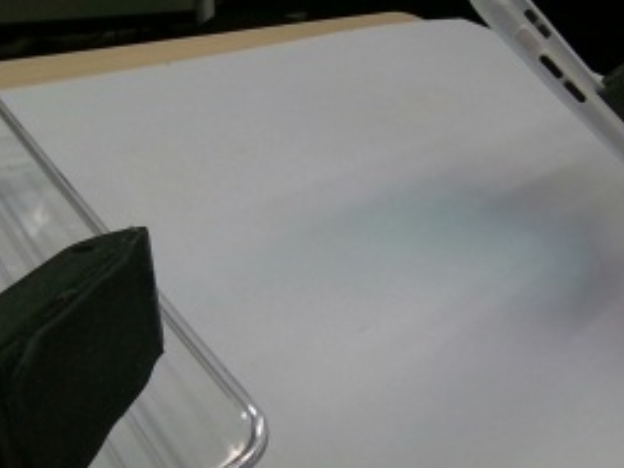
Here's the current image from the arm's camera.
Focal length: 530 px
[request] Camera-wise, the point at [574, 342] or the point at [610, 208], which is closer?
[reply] the point at [574, 342]
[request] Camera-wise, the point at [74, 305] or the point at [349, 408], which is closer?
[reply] the point at [74, 305]
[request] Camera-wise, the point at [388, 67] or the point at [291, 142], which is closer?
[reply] the point at [291, 142]
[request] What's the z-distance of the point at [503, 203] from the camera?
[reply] roughly 325mm
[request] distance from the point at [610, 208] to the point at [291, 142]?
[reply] roughly 220mm
